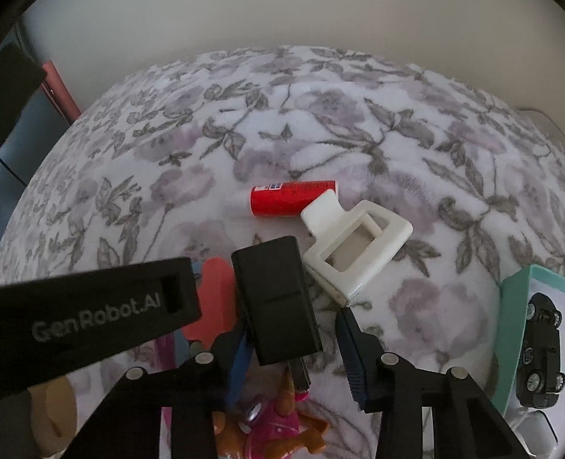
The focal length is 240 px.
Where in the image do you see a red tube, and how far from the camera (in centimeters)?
(290, 198), 13.9 centimeters

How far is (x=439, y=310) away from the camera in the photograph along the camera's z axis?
11.1cm

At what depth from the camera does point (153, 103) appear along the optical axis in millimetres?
307

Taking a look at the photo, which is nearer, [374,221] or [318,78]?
[374,221]

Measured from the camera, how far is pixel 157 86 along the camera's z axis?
0.348 metres

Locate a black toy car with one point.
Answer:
(542, 352)

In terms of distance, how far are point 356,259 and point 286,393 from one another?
0.235 feet

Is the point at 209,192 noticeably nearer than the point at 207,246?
No

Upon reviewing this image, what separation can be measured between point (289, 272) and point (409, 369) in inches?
2.39

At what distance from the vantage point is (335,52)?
29.0cm

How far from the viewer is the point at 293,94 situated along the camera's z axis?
225mm

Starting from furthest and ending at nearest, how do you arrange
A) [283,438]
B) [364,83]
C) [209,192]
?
[364,83] > [209,192] > [283,438]

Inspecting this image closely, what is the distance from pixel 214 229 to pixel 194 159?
0.083 meters

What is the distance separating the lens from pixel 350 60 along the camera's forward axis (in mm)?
268

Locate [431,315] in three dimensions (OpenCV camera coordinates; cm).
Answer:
(8.4, 4.8, 11.0)

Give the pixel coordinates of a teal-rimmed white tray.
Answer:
[514,311]

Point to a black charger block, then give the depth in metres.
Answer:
(276, 301), 0.093 metres

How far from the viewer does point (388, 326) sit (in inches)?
4.46

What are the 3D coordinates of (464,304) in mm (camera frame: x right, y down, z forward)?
(108, 42, 108)

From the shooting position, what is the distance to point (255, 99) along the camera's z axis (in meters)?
0.235

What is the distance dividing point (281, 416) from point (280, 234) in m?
0.105
